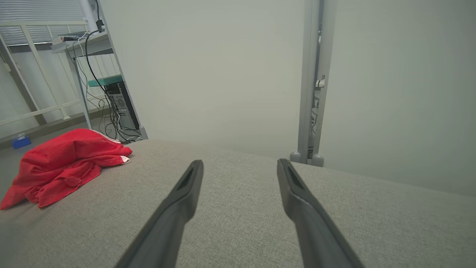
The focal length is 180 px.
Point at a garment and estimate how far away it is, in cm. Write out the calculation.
Position in the image: (63, 164)
Edge pixels: (45, 142), (72, 192)
Apparent size = √((72 - 45)² + (192 - 142)²) = 57 px
Real size ≈ 11.7 cm
Depth = focal length · real size / apparent size = 180 · 11.7 / 57 = 36.9 cm
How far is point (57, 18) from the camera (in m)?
1.92
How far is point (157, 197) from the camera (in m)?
0.31
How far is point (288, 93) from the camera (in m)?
0.59
